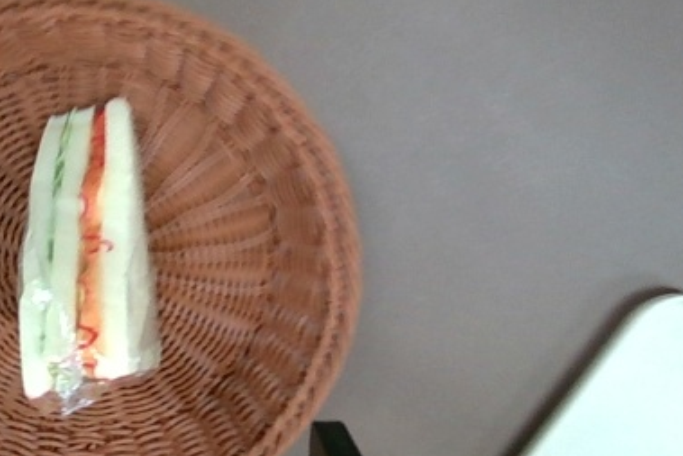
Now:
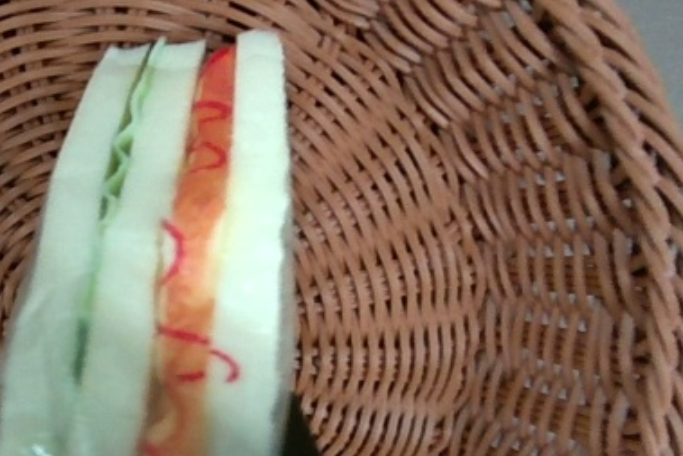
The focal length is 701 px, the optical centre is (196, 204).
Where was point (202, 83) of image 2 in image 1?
[94, 128]
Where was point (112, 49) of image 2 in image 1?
[52, 115]
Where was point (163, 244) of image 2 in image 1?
[79, 203]
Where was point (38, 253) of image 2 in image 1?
[29, 213]
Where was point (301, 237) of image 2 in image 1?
[162, 193]
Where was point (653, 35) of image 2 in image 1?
[341, 58]
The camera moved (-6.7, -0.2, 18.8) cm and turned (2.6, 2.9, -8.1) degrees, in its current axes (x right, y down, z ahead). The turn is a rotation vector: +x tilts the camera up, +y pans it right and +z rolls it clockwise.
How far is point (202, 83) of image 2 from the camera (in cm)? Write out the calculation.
Same point in image 1: (94, 128)
Lens distortion: small
Without the rotation = (94, 128) rotated by (-2.6, -2.9, 8.1) degrees = (68, 143)
Shift in x = 68 − 202 = -134 px
Pixels from centre = 68 − 196 = -128 px
Depth = (focal length × move right − pixels from centre × move ahead) / shift = (701 × (-6.7) − (-128) × 18.8) / (-134) = (-4696.7 − (-2406.4)) / (-134) = -2290.3 / (-134) = 17.1 cm
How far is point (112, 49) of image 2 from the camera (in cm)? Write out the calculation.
Same point in image 1: (52, 115)
Lens distortion: small
Without the rotation = (52, 115) rotated by (-2.6, -2.9, 8.1) degrees = (27, 124)
Shift in x = 27 − 112 = -85 px
Pixels from centre = 27 − 196 = -169 px
Depth = (focal length × move right − pixels from centre × move ahead) / shift = (701 × (-6.7) − (-169) × 18.8) / (-85) = (-4696.7 − (-3177.2)) / (-85) = -1519.5 / (-85) = 17.9 cm
